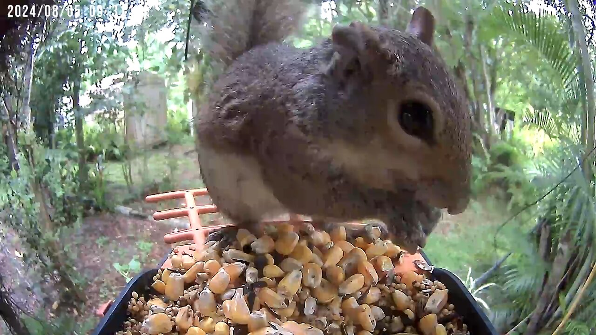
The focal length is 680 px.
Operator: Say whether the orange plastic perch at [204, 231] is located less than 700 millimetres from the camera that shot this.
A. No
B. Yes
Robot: B. Yes
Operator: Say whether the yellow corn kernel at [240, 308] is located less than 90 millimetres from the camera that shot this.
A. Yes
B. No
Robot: B. No
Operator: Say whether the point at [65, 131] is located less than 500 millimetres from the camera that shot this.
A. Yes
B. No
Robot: A. Yes
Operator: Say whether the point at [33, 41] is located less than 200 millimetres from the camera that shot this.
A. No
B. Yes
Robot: A. No
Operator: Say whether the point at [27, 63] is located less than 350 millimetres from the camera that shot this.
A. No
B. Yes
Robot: B. Yes
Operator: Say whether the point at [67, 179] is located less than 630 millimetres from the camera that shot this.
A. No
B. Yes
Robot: B. Yes
